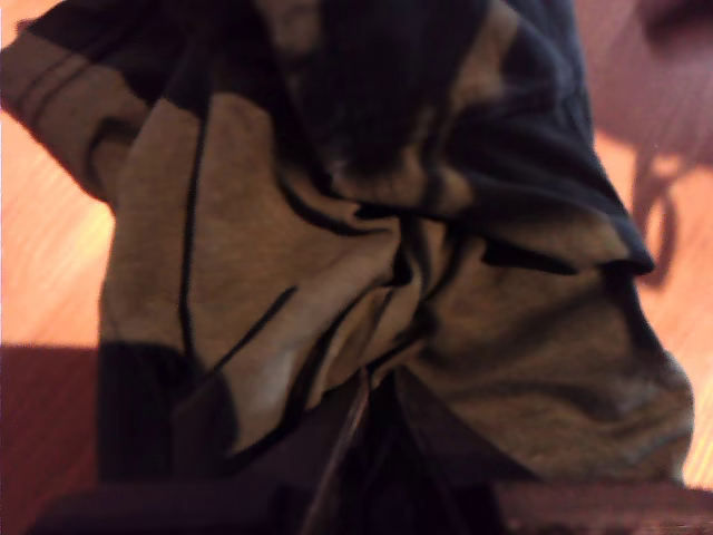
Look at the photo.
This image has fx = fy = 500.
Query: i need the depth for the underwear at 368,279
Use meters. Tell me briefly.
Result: The underwear at 368,279 is at a depth of 0.125 meters.
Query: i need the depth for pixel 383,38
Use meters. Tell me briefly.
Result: Pixel 383,38 is at a depth of 0.120 meters.
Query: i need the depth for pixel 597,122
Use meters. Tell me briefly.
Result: Pixel 597,122 is at a depth of 0.169 meters.
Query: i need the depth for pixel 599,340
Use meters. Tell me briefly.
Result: Pixel 599,340 is at a depth of 0.133 meters.
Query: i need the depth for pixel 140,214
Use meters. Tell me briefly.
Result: Pixel 140,214 is at a depth of 0.117 meters.
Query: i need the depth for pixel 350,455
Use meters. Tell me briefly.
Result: Pixel 350,455 is at a depth of 0.100 meters.
